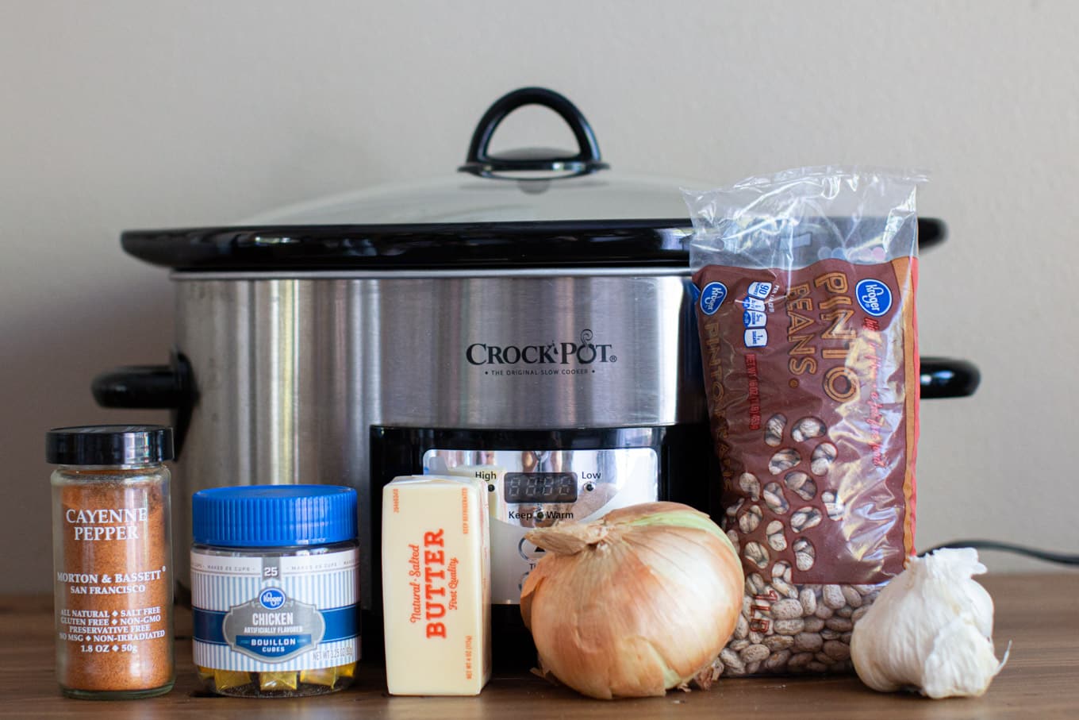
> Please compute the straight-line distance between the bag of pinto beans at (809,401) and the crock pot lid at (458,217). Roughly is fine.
18 centimetres
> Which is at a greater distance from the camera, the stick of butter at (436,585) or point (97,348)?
point (97,348)
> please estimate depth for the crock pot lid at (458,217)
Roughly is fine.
72 centimetres
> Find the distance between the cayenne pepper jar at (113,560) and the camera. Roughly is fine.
64 centimetres
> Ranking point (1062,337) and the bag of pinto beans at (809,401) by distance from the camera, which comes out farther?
point (1062,337)
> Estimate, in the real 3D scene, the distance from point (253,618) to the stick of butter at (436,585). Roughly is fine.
7 centimetres
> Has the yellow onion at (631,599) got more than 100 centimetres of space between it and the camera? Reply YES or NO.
NO
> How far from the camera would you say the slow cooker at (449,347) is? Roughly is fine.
71 centimetres
